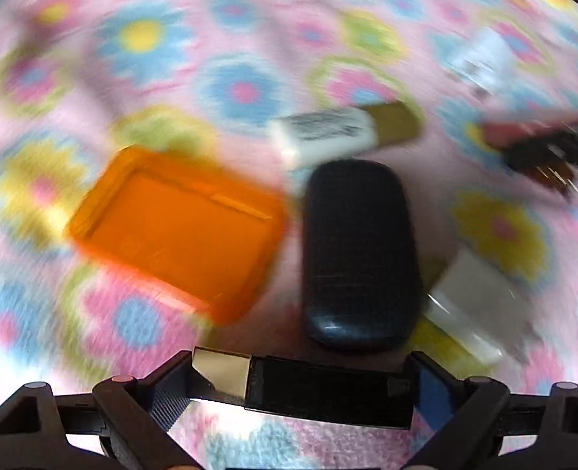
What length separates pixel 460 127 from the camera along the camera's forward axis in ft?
0.765

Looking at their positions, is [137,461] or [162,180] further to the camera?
[162,180]

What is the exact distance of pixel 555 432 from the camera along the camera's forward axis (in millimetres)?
61

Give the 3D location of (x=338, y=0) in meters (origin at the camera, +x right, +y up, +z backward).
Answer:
(0.035, 0.179, -0.266)

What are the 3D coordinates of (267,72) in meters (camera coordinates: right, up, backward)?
(-0.014, 0.099, -0.228)

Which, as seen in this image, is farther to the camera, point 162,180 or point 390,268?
point 162,180

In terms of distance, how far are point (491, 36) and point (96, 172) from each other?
0.265m

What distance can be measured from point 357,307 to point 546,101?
0.247 m

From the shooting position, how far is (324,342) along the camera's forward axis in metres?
0.138

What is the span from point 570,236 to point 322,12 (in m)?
0.221

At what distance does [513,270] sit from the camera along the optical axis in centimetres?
16.8

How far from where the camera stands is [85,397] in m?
0.091

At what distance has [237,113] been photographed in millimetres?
214

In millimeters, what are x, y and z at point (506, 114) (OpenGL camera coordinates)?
(154, 89, -247)

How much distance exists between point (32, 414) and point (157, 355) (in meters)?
0.072

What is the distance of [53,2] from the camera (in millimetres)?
213

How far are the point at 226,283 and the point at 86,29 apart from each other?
0.624 feet

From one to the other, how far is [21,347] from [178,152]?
0.398ft

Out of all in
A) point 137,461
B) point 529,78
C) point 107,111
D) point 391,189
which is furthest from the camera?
point 529,78

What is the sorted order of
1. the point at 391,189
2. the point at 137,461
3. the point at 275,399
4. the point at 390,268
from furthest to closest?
the point at 391,189 > the point at 390,268 > the point at 275,399 > the point at 137,461

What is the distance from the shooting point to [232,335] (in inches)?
6.13

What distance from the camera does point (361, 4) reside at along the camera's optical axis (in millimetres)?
270
